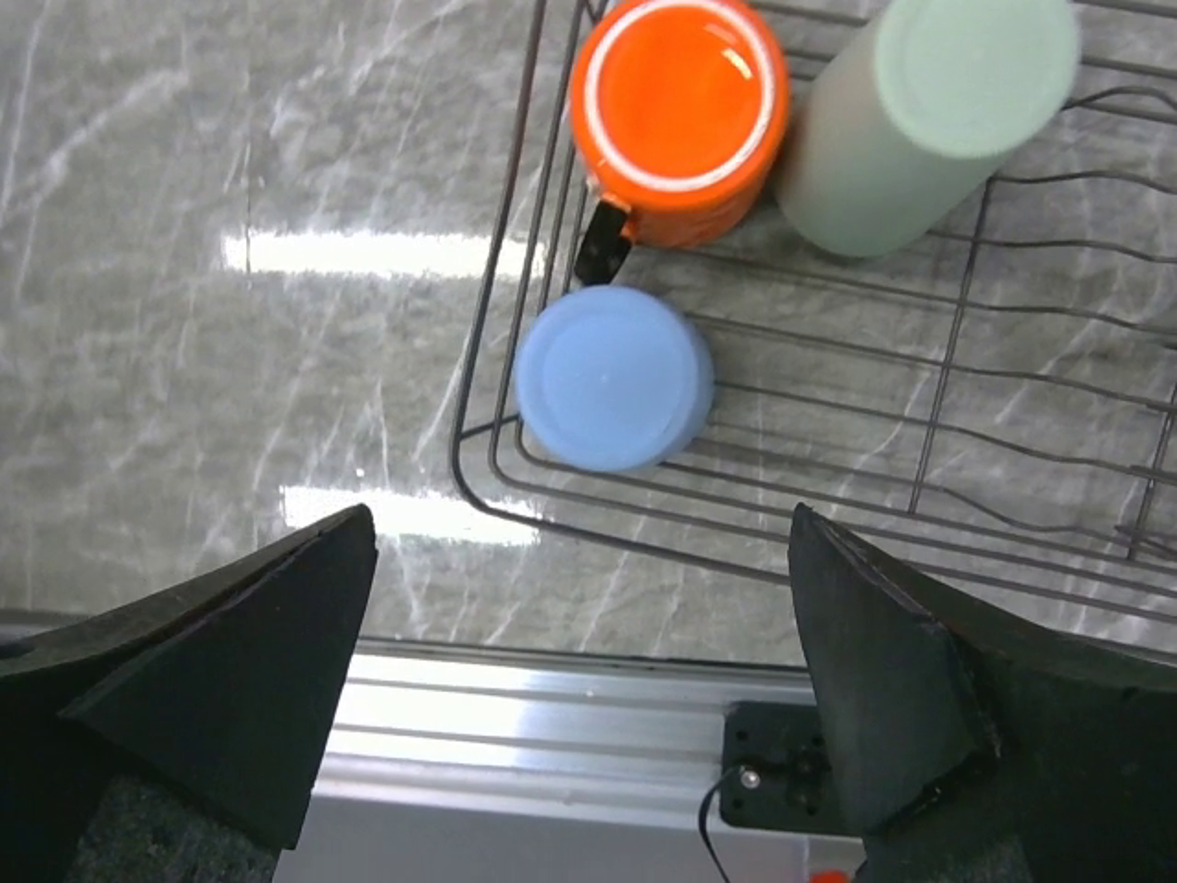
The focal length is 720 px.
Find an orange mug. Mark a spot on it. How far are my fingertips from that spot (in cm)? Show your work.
Where the fingertips would meet: pixel (576, 528), depth ≈ 14.9 cm
Orange mug: pixel (681, 81), depth ≈ 26.6 cm
Forward = object depth − fingertip depth = 26.6 − 14.9 = 11.7 cm
Right of the fingertips ≈ 3.4 cm
Down from the fingertips ≈ -15.1 cm
Total distance = √(forward² + right² + down²) = √(11.7² + 3.4² + (-15.1)²) = 19.4 cm
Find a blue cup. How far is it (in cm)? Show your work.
Pixel: (615, 376)
Edges: (614, 286), (614, 470)
Apparent size = 470 − 286 = 184 px
True size ≈ 5.9 cm
Depth = focal length × true size ÷ apparent size = 720 × 5.9 ÷ 184 = 23.1 cm
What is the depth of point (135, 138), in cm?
39.8
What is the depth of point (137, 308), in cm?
40.8
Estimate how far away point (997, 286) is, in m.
0.367
